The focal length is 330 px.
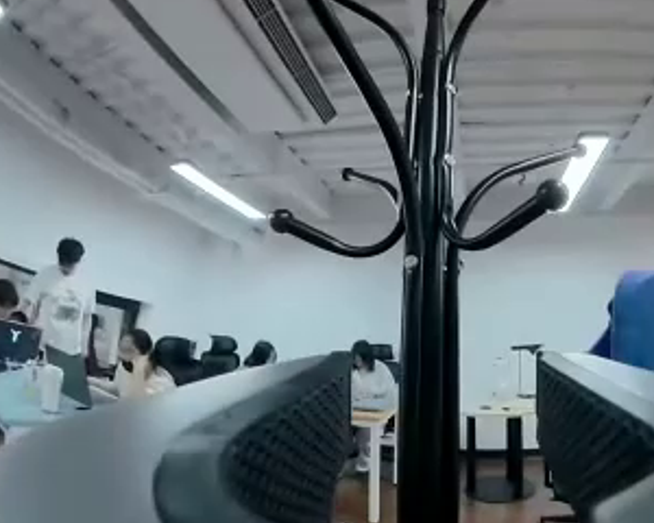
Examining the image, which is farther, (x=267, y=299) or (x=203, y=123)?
(x=267, y=299)

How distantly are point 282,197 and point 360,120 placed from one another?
1.913m

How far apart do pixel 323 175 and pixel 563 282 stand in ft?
9.305

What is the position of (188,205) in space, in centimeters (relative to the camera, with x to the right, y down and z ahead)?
(-150.0, -55.2, 363.0)

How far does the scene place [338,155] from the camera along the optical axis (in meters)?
3.166

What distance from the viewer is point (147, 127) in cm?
324.1

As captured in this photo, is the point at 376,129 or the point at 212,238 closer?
the point at 376,129

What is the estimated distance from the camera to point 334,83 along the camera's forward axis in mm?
2195

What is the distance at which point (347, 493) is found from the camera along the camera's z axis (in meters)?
2.398

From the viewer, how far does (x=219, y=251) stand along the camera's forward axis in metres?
4.616

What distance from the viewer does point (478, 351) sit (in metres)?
3.016

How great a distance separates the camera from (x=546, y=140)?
224.3 centimetres

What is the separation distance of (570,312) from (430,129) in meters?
3.365

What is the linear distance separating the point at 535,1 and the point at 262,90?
1700 millimetres

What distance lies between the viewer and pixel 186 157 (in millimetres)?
3752

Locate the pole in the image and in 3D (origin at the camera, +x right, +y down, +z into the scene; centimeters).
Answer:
(426, 371), at (7.0, 8.5, 24.2)

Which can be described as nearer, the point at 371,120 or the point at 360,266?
the point at 371,120

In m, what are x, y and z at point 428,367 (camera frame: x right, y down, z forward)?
(0.072, 0.082, 0.242)
